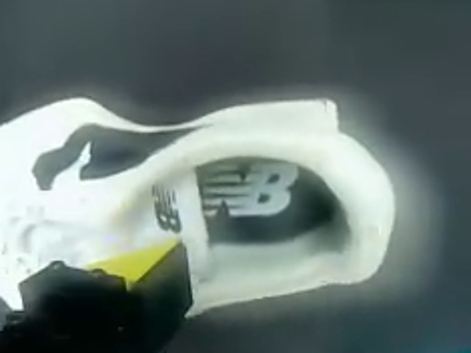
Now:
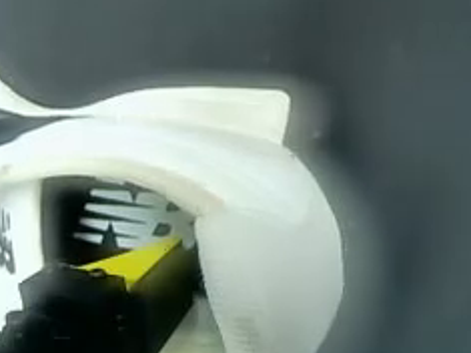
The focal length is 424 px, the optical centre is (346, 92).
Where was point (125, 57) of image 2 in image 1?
[212, 84]
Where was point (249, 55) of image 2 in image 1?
[303, 76]
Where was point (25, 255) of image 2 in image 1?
[187, 218]
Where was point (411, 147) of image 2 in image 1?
[417, 131]
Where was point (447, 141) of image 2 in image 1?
[441, 124]
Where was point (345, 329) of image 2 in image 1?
[382, 272]
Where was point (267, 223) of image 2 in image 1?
[353, 167]
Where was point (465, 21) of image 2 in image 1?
[447, 40]
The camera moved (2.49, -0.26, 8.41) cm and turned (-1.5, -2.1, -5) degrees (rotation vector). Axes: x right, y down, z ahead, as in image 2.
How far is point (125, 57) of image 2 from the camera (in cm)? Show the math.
Match in image 1: (212, 84)
Lens distortion: too large to triangulate
Depth by eye: about 16.5 cm
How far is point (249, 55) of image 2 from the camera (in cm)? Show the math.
Match in image 1: (303, 76)
Lens distortion: small
Without the rotation = (303, 76) rotated by (1.5, 2.1, 5) degrees = (321, 62)
Shift in x = 321 - 249 = 72 px
Pixels from centre = 321 - 346 = -25 px
Depth = (focal length * move right - pixels from centre * move ahead) / shift = (424 * 2.49 - (-25) * 8.41) / 72 = (1055.76 - (-210.25)) / 72 = 1266.01 / 72 = 17.6 cm
